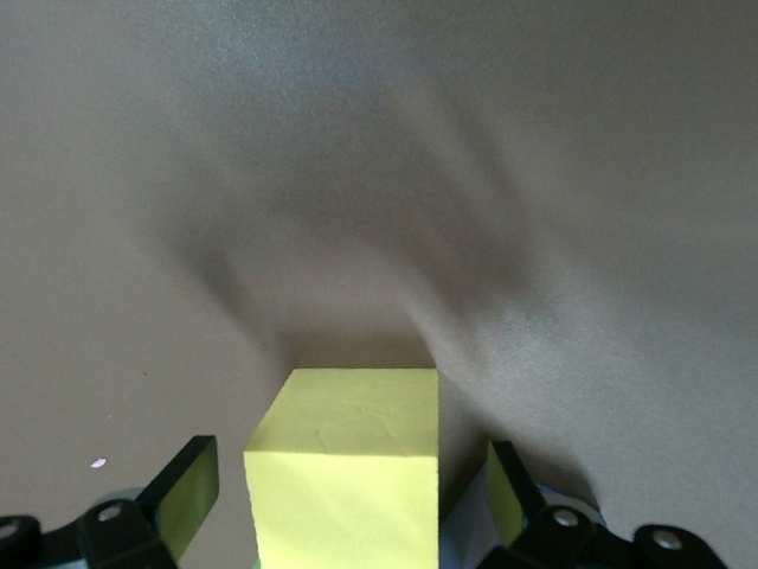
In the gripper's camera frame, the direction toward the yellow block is up.
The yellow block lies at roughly 6in from the camera.
